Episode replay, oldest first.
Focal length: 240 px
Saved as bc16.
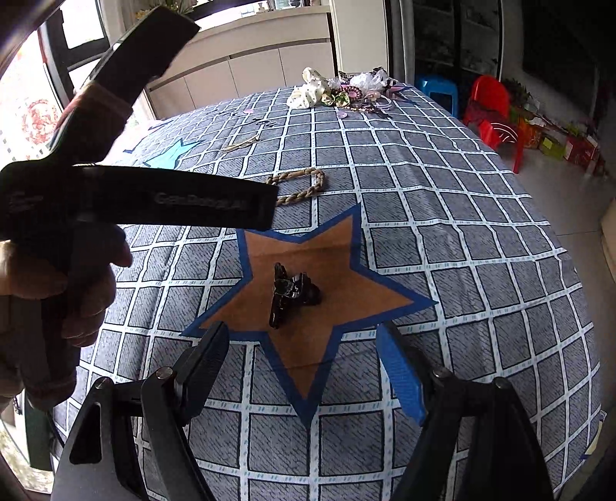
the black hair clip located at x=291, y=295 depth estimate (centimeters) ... 14.1
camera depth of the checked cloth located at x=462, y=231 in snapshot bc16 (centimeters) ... 15.9
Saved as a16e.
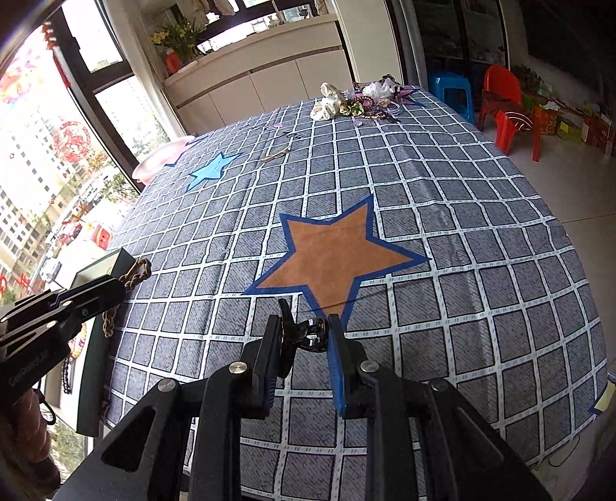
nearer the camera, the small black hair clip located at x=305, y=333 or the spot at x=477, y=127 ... small black hair clip located at x=305, y=333
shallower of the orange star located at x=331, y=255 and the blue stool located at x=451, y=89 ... orange star
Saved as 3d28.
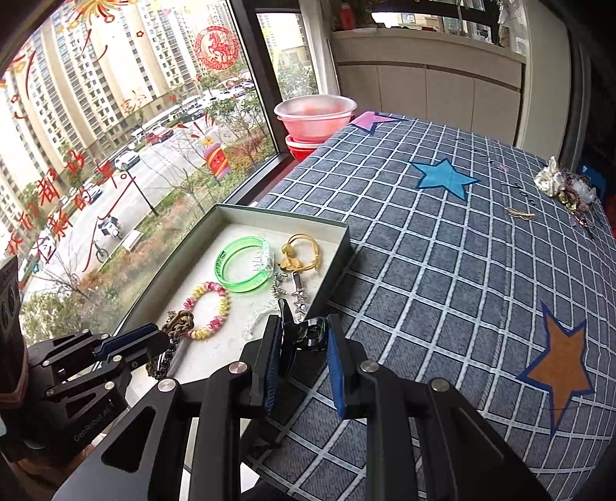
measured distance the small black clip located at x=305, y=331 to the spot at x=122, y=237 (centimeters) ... 88.5
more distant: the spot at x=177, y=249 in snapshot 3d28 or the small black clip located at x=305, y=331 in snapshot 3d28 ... spot at x=177, y=249 in snapshot 3d28
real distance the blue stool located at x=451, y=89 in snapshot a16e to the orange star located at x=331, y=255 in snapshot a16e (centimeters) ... 152.4
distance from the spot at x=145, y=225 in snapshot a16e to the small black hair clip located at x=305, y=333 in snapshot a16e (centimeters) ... 41.0
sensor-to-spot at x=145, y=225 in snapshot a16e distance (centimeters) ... 37.7
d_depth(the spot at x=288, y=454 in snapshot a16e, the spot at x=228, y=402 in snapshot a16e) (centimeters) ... 6.4
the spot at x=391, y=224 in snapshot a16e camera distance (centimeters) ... 21.0
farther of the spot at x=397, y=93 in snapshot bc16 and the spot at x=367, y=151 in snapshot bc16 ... spot at x=397, y=93 in snapshot bc16
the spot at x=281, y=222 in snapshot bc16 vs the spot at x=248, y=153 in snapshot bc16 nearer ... spot at x=281, y=222 in snapshot bc16
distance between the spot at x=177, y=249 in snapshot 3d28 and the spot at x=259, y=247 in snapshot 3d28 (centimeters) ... 11.6
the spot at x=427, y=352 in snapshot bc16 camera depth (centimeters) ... 11.7
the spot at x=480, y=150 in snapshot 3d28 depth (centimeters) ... 35.9
